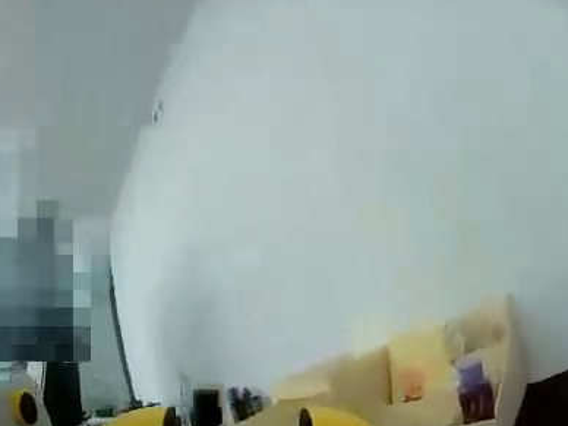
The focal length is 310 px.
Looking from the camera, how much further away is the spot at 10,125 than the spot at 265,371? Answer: 18 in
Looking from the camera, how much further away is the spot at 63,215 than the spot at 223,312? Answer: 43 in
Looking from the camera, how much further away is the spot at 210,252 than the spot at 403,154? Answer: 20 in
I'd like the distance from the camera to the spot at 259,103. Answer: 34 in
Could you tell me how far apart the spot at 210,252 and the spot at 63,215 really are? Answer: 72 in
